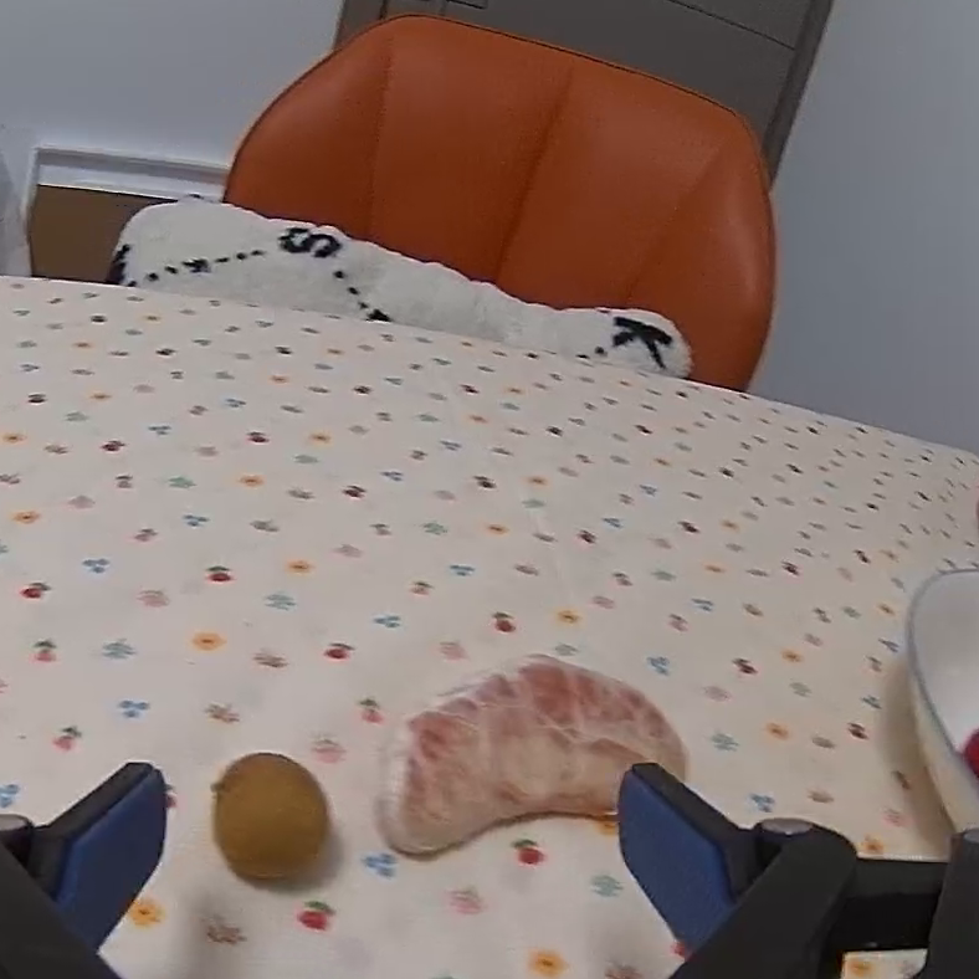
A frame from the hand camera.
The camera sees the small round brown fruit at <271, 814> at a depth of 0.19 m.
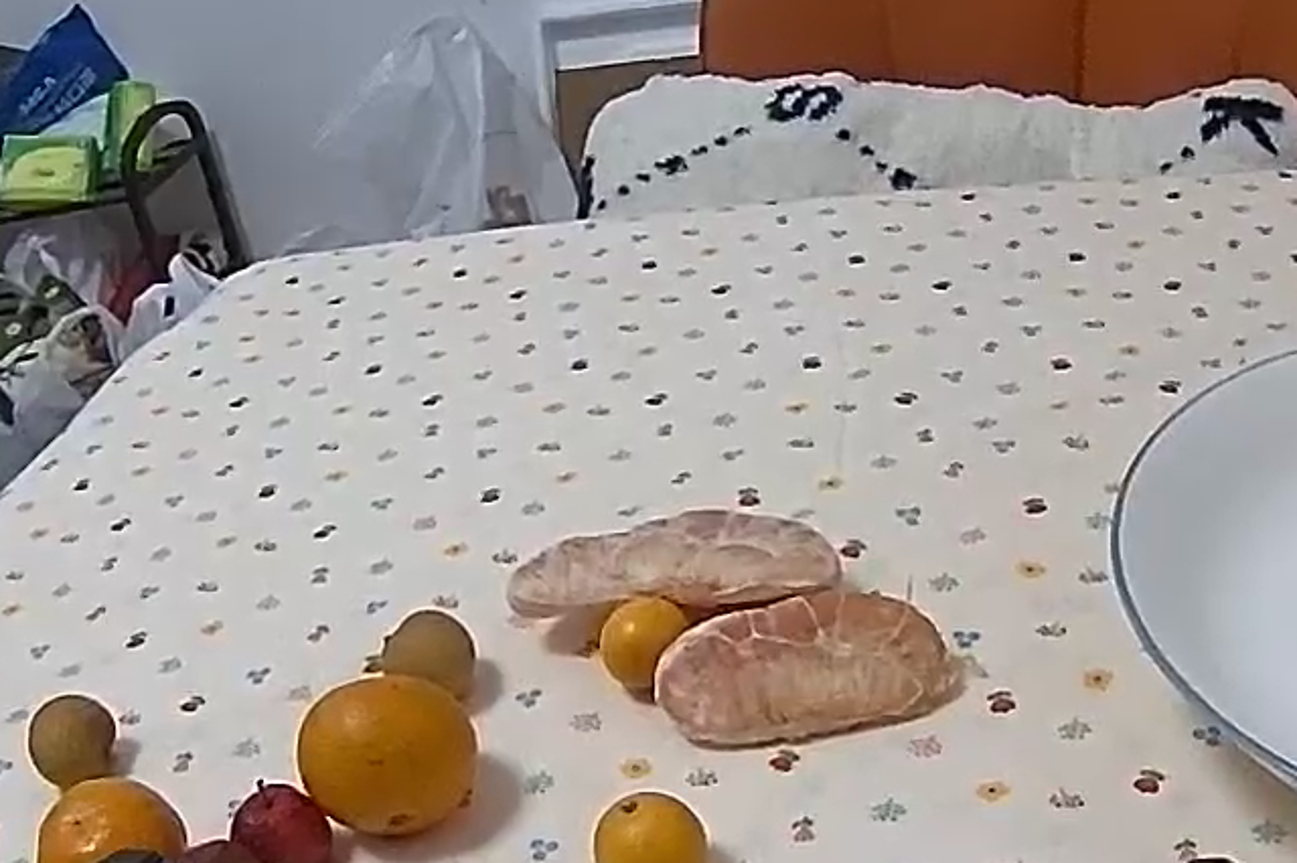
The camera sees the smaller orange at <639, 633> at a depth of 0.40 m.
